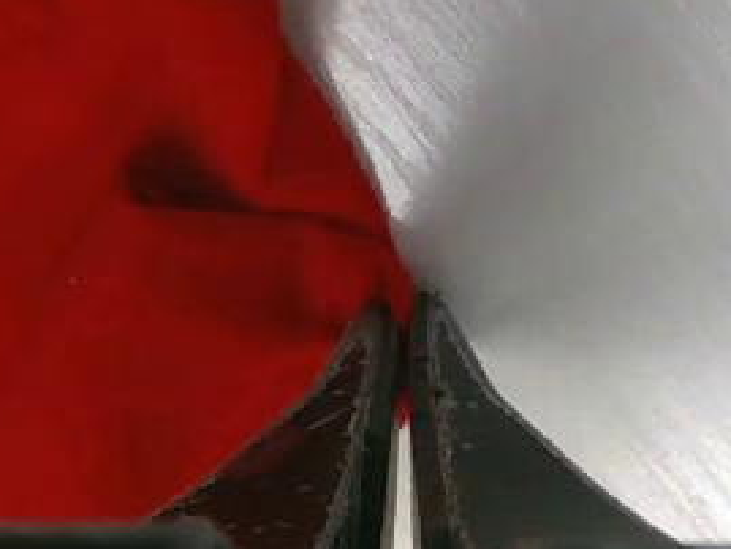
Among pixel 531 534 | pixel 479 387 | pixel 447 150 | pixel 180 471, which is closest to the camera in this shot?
pixel 531 534

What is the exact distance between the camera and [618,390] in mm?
151

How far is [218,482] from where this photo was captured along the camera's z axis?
0.284 feet

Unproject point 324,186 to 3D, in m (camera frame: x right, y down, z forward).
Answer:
(-0.005, -0.012, 0.138)

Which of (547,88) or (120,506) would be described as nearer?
(547,88)

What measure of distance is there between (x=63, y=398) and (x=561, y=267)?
7.6 centimetres

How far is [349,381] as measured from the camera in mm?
110

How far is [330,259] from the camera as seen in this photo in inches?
5.63

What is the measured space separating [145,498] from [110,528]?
0.137m

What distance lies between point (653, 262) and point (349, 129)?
0.043 meters

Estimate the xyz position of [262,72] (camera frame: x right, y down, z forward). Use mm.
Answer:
(-12, -25, 128)

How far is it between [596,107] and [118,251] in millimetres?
67

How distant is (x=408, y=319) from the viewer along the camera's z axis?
5.43 inches

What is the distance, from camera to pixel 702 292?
0.450 ft

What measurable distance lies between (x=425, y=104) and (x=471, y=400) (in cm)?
4.3

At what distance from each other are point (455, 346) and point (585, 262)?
28 mm

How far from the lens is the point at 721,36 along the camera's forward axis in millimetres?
116

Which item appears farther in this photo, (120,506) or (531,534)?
(120,506)

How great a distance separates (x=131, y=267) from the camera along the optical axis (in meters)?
0.147

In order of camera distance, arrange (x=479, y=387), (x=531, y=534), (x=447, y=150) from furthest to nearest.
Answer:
(x=447, y=150)
(x=479, y=387)
(x=531, y=534)

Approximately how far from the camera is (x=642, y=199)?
13.2cm

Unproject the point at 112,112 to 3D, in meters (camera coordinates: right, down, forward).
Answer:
(-0.032, -0.021, 0.137)

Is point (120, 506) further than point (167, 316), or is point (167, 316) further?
point (120, 506)
